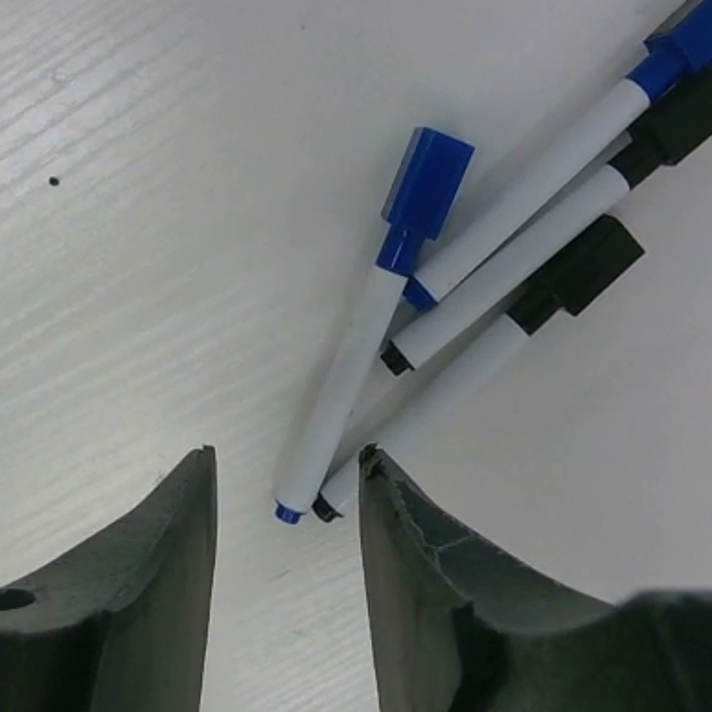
depth to the pen caps (m) ... 0.16
side shift to align with the pen caps (m; use signs: + is right) ... +0.03
the barrels left-right relation to gripper ... right
